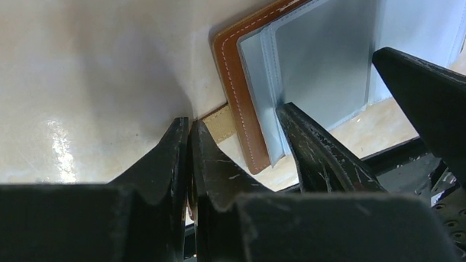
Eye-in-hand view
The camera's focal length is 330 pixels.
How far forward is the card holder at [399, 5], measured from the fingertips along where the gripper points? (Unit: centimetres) 5.2cm.
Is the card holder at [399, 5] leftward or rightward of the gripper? Right.
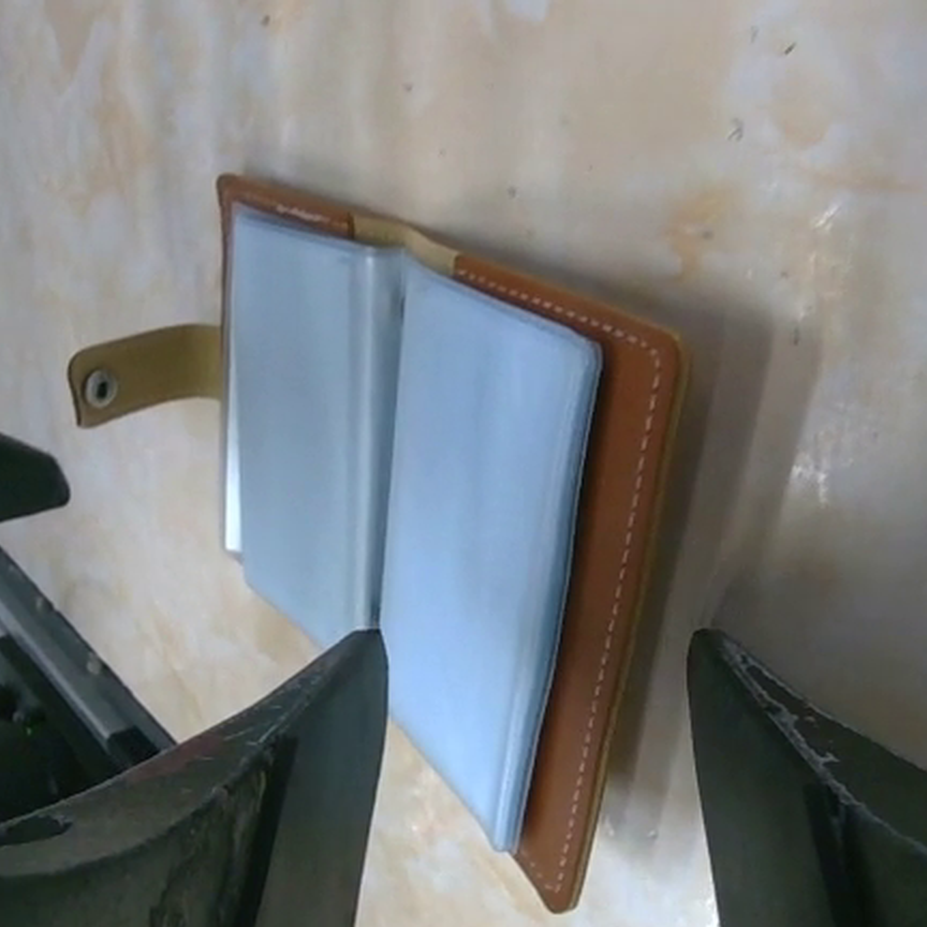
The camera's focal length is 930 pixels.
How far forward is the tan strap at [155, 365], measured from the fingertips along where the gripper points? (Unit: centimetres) 10.6cm.
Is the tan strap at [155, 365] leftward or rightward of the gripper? Left.
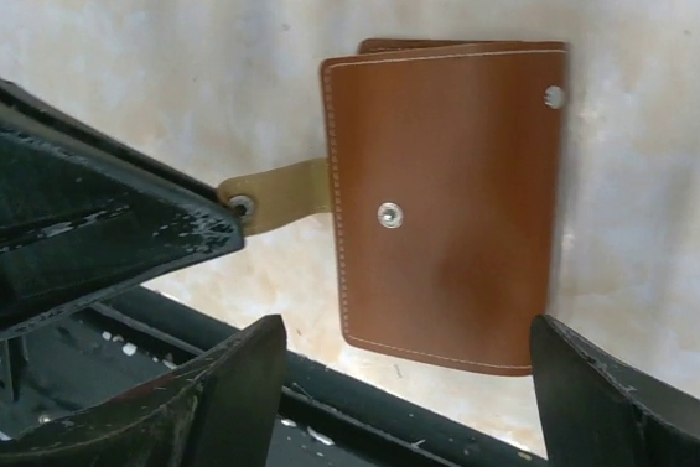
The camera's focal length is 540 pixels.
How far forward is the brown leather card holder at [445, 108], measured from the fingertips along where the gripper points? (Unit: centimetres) 5.5cm.
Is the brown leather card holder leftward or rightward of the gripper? Right.
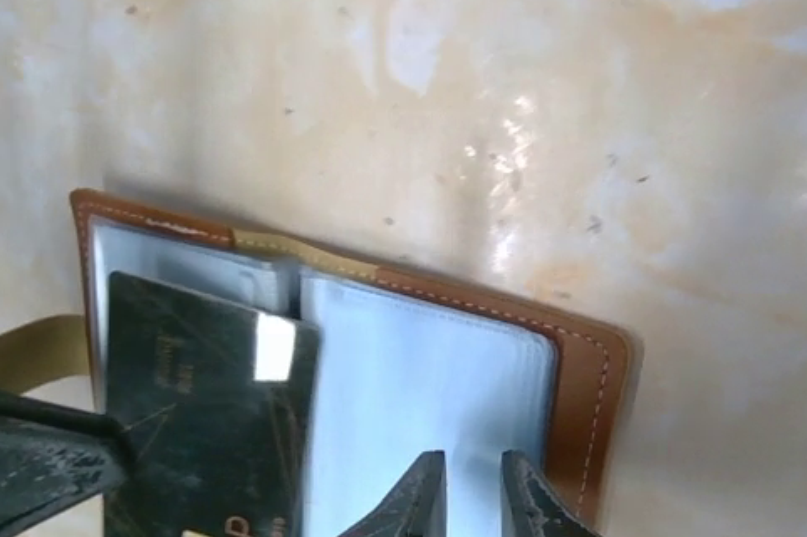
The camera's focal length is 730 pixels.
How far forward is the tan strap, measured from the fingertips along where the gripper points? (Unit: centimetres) 5.9cm.
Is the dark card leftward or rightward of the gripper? Left.
